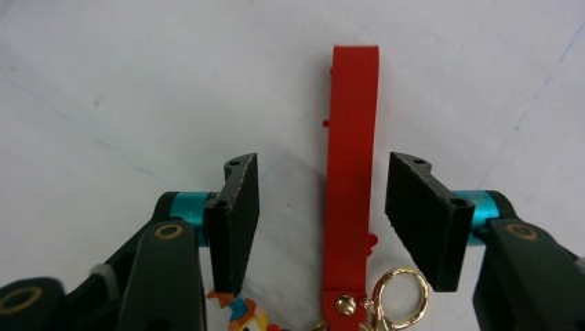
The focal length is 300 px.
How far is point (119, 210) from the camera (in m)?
0.12
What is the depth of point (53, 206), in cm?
12.1
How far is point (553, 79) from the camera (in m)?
0.12
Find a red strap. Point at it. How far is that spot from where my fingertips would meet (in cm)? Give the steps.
Where the fingertips would meet: pixel (315, 182), depth ≈ 11.2 cm
Red strap: pixel (353, 72), depth ≈ 10.5 cm
Forward = object depth − fingertip depth = 10.5 − 11.2 = -0.7 cm
Right of the fingertips ≈ 1.3 cm
Down from the fingertips ≈ -3.9 cm
Straight-line distance = √(forward² + right² + down²) = √((-0.7)² + 1.3² + (-3.9)²) = 4.2 cm
